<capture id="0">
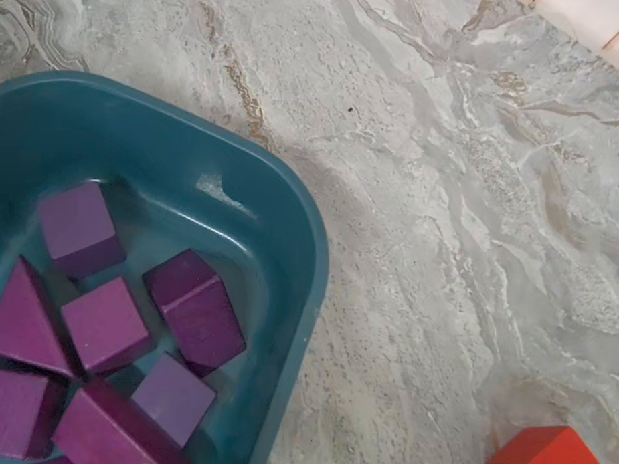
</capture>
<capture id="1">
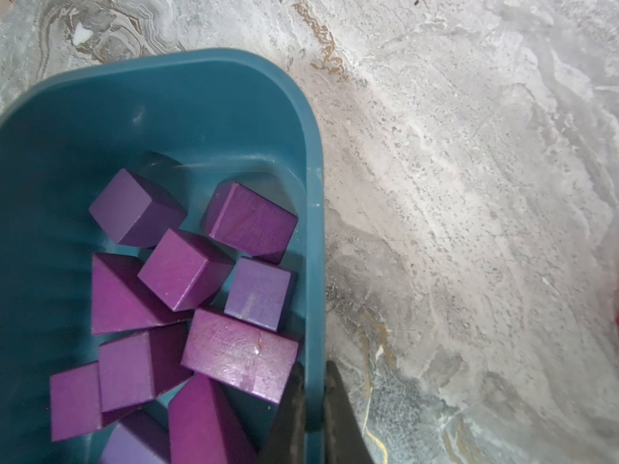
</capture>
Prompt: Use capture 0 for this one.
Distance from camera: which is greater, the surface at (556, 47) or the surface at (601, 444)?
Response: surface at (556, 47)

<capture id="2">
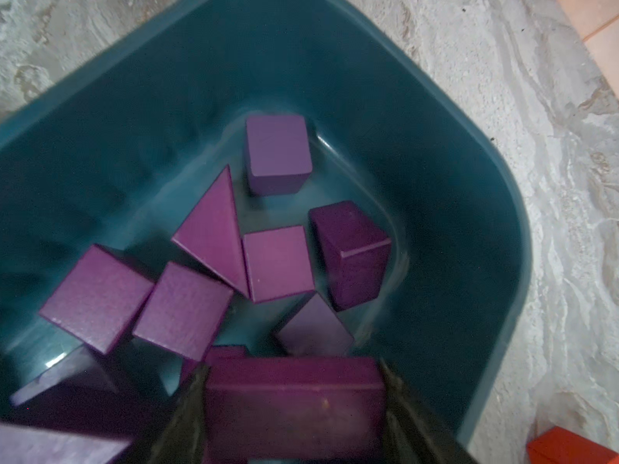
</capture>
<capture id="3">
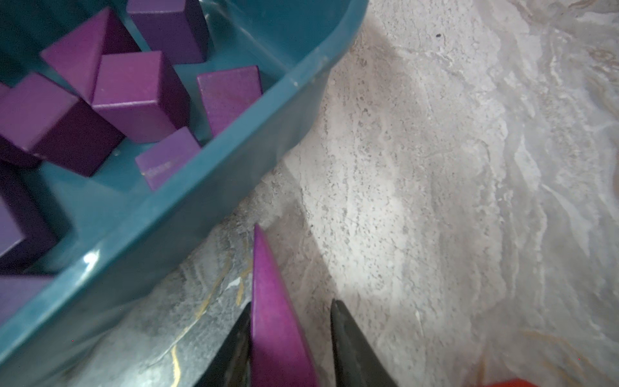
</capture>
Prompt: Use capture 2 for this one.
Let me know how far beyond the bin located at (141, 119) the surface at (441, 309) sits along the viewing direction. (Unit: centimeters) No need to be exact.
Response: 2

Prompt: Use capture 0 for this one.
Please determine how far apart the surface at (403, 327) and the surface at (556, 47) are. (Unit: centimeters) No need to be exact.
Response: 24

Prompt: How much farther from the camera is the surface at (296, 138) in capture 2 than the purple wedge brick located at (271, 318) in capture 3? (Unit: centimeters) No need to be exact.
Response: 5

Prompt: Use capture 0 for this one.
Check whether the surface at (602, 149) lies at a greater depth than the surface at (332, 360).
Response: yes

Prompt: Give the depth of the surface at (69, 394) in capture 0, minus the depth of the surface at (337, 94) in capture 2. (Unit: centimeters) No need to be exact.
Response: 5

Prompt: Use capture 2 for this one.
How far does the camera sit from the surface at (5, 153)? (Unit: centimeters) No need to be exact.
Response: 7

